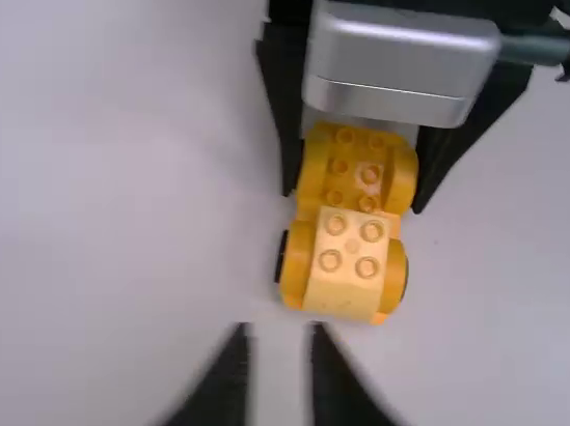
Does the direction the gripper faces take it within 3 cm of the silvery block at (403,60)? Return JSON.
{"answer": false}

How far is the silvery block at (403,60) in front of your fingers, counting only the direction they point? Use centimetres. Return JSON.
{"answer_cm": 3.5}

